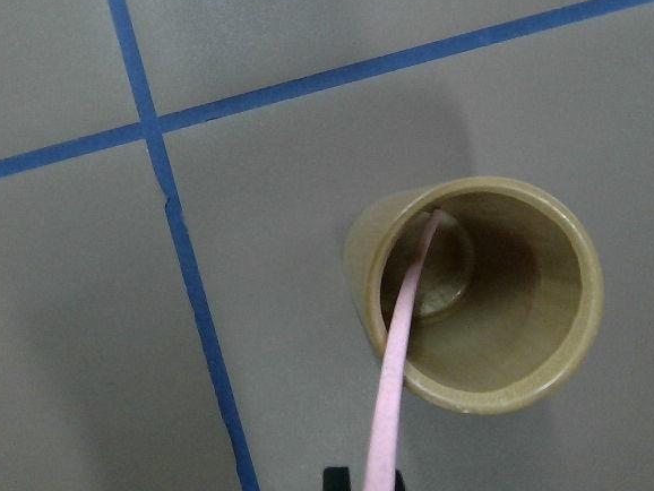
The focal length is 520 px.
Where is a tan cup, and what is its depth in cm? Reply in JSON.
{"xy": [508, 310], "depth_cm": 23.7}
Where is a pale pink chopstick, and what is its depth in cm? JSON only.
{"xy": [385, 457], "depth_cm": 13.2}
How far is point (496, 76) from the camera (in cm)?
30.9
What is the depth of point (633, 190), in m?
0.312
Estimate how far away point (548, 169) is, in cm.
31.1
